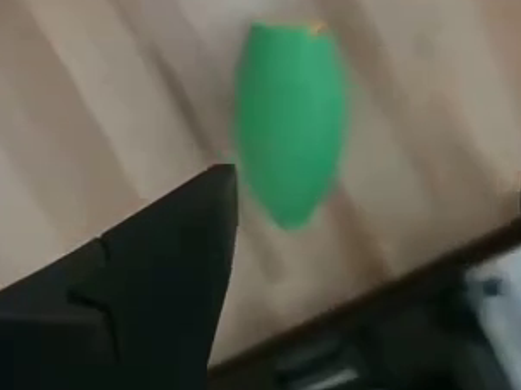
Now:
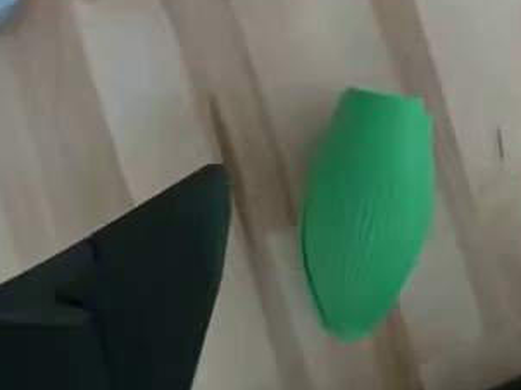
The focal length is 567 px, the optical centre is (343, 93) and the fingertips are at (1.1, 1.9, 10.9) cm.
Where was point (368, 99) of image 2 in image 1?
[268, 35]
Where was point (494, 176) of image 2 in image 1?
[423, 70]
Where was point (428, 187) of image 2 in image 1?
[339, 101]
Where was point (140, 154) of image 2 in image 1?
[108, 105]
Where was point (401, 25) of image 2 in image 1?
out of view
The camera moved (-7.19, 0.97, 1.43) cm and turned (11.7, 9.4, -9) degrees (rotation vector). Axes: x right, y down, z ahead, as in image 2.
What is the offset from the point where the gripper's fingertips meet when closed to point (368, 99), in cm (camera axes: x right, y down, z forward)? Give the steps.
Match in image 1: (268, 35)
Lens distortion: small
Without the rotation = (268, 35) rotated by (-11.7, -9.4, 9) degrees = (172, 132)
Disparity in x = 172 - 368 = -196 px
Pixels from centre = 172 - 343 = -171 px
Depth = (focal length * move right - pixels from centre * move ahead) / disparity = (567 * (-7.19) - (-171) * 1.43) / (-196) = (-4076.73 - (-244.53)) / (-196) = -3832.2 / (-196) = 19.6 cm
Right of the camera = (x - centre x) * depth / focal length = (368 - 343) * 19.6 / 567 = 0.9 cm
Down from the camera = (y - centre y) * depth / focal length = (99 - 93) * 19.6 / 567 = 0.2 cm
Offset = (right, down, depth) - fingertips = (0.9, 0.2, 19.6) - (1.1, 1.9, 10.9) = (-0.2, -1.7, 8.7) cm
Is that point where the fingertips would close? no
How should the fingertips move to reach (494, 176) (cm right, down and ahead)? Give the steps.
Match in image 1: (423, 70)
Lens distortion: small
Without the rotation = (423, 70) rotated by (-11.7, -9.4, 9) degrees = (323, 192)
Disparity in x = 323 - 494 = -171 px
Pixels from centre = 323 - 343 = -20 px
Depth = (focal length * move right - pixels from centre * move ahead) / disparity = (567 * (-7.19) - (-20) * 1.43) / (-171) = (-4076.73 - (-28.6)) / (-171) = -4048.13 / (-171) = 23.7 cm
Right of the camera = (x - centre x) * depth / focal length = (494 - 343) * 23.7 / 567 = 6.3 cm
Down from the camera = (y - centre y) * depth / focal length = (176 - 93) * 23.7 / 567 = 3.5 cm
Offset = (right, down, depth) - fingertips = (6.3, 3.5, 23.7) - (1.1, 1.9, 10.9) = (5.2, 1.6, 12.8) cm
Is that point where the fingertips would close? no
